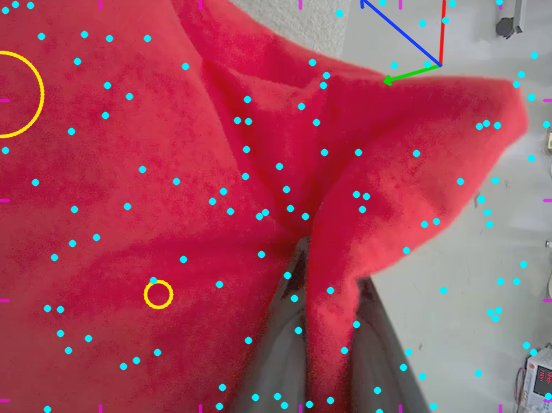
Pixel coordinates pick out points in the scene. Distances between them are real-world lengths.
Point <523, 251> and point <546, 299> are 0.50 m apart.
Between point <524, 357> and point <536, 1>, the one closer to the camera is point <536, 1>.
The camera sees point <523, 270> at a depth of 1.36 m.
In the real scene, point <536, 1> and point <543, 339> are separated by 1.57 m, point to point.
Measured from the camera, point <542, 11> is 1.23 m away.
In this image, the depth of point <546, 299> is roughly 1.60 m.
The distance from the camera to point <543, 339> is 1.63 m.
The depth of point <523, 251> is 1.34 m.
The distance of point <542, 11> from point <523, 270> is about 1.04 m.
